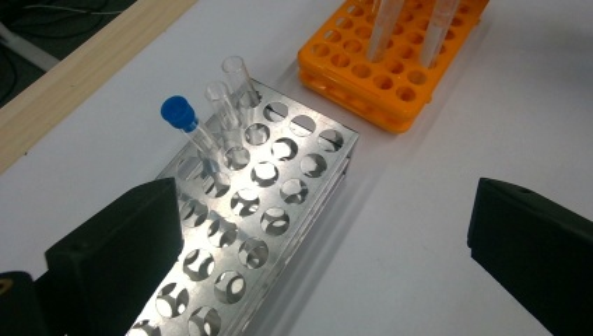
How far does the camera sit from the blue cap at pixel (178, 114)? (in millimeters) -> 168
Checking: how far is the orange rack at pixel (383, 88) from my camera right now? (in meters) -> 0.283
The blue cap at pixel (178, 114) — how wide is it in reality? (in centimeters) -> 1.5
